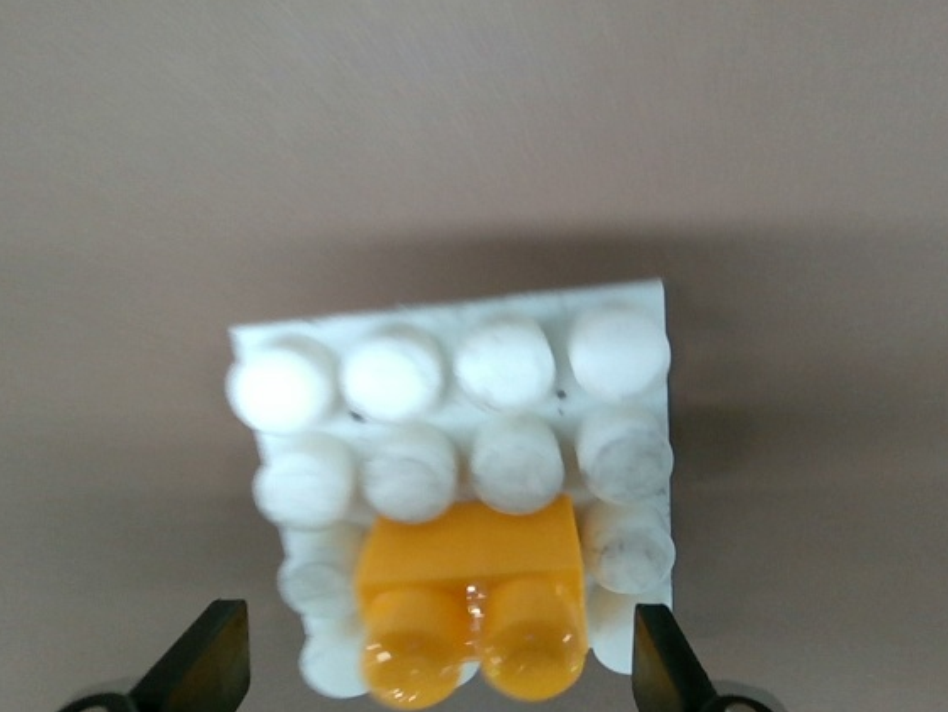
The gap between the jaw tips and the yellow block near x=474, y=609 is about 1.1 centimeters.
